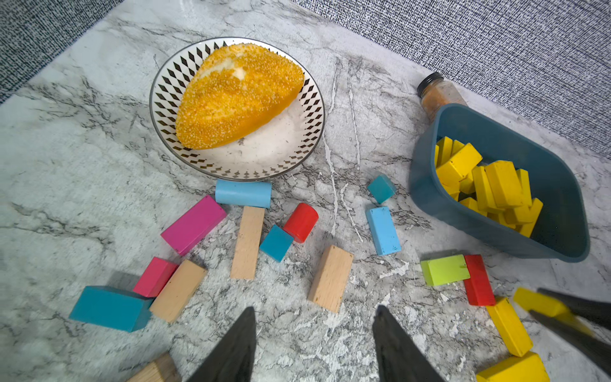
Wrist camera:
Suppose someone mistakenly exchanged the positions of the jar and the wood block located at (330, 278). Would the wood block located at (330, 278) end up on the left or right of the jar from this camera's view?
1) right
2) left
1) right
Which vertical line of a 3x3 composition grid lies farther from the jar: right or left?
1) left
2) right
1) left
If I rotate the picture 90 degrees clockwise, is the gripper below or above the lime block located at (444, 269)?
1) below
2) above
2) above
If someone blew on the lime block located at (444, 269) from the side facing away from the middle of the photo, which way would it drift in the image, left or right?
1) right
2) left
2) left
